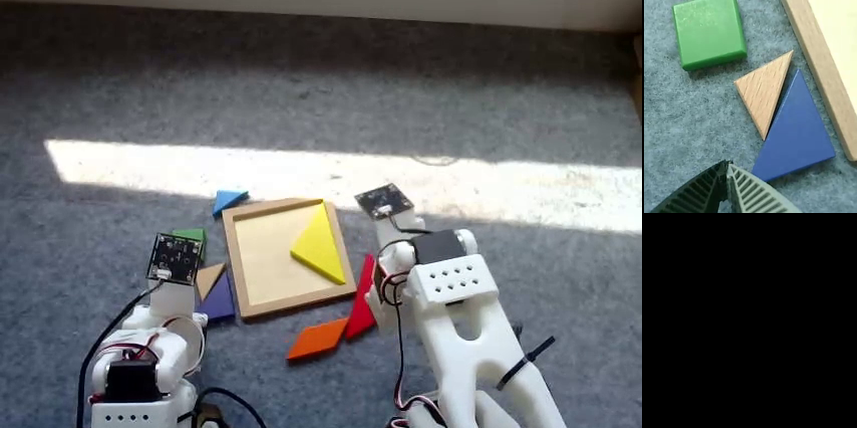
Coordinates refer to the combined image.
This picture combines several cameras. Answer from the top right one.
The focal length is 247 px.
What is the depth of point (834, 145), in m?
0.127
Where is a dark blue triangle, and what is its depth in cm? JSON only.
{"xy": [796, 132], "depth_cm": 12.0}
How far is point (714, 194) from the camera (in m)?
0.105
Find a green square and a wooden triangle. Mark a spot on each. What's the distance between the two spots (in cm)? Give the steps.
Green square: pixel (709, 32), depth: about 12.9 cm
Wooden triangle: pixel (764, 90), depth: about 12.4 cm
Difference across the image: about 4.2 cm
Depth difference = 12.9 - 12.4 = 0.5 cm
Distance = sqrt(difference across the image^2 + depth difference^2) = sqrt(4.2^2 + 0.5^2) = 4.2 cm
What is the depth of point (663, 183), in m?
0.136
